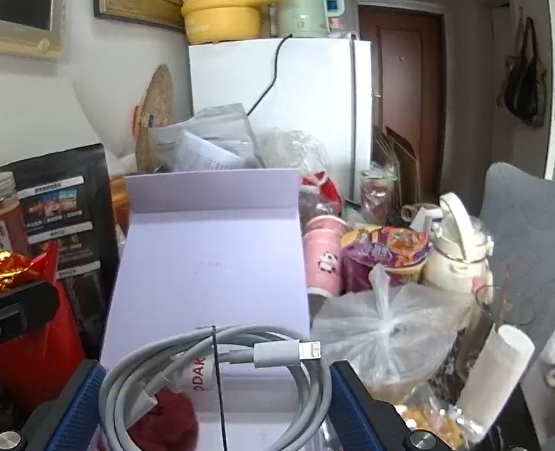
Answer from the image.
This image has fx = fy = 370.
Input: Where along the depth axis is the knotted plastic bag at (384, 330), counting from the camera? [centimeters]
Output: It's about 34.1 cm away.
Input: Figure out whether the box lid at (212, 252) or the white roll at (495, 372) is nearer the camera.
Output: I'd say the white roll.
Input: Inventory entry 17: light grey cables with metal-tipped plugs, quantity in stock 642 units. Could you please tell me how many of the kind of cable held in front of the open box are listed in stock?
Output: The inventory lists 642 units in stock.
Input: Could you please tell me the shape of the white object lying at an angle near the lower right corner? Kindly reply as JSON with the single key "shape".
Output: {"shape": "cylinder"}
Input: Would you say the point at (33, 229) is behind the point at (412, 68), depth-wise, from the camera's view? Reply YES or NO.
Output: NO
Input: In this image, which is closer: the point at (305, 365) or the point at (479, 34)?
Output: The point at (305, 365).
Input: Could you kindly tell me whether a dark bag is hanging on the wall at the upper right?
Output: Yes, a dark bag hangs there.
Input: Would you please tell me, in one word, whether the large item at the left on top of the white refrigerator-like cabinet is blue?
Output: No
